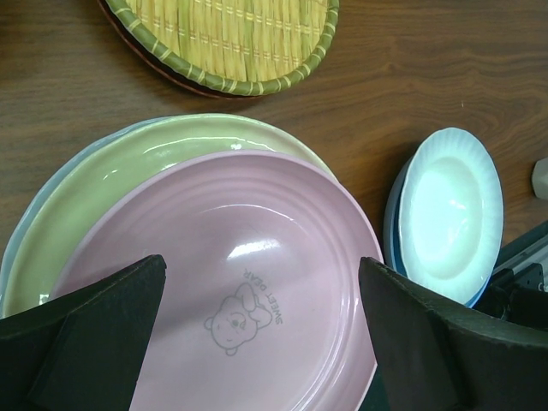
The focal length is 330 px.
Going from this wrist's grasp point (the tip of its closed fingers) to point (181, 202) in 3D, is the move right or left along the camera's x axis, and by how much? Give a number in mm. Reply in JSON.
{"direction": "left", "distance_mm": 42}

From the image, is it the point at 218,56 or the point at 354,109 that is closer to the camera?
the point at 218,56

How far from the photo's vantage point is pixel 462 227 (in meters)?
0.378

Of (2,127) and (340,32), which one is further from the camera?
(340,32)

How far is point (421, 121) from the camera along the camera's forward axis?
0.368m

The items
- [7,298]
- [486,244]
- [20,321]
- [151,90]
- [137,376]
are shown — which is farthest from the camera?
[486,244]

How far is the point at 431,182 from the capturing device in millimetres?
353

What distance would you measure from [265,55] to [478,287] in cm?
32.8

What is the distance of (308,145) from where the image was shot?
11.36 inches

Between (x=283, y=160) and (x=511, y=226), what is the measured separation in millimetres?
454

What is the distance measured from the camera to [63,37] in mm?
195

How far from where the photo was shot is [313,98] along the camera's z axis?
29.0 centimetres

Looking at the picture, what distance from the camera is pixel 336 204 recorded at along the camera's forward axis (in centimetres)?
20.9

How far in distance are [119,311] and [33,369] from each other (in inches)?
1.44

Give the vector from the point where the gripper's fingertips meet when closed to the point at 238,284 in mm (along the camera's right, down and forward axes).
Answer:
(-16, 21, 49)

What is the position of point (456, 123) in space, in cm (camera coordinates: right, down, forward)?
(21.6, -10.3, 40.4)

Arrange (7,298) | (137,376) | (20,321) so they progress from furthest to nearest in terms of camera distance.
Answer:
(7,298), (137,376), (20,321)

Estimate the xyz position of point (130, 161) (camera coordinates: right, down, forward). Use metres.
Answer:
(-0.076, -0.024, 0.169)

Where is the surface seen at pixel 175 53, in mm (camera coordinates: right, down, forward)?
(-62, -92, 197)

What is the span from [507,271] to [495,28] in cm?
33.7

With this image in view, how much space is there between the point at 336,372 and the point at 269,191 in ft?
0.441

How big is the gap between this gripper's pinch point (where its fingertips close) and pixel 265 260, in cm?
5.8

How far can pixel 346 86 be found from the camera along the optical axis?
1.017ft

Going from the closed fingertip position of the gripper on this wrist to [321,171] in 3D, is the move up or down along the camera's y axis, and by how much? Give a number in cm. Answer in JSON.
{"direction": "up", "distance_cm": 4.6}

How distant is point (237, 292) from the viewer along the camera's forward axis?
19.7 cm

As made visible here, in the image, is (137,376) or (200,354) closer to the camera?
(137,376)

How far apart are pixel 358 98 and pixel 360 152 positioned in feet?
0.171
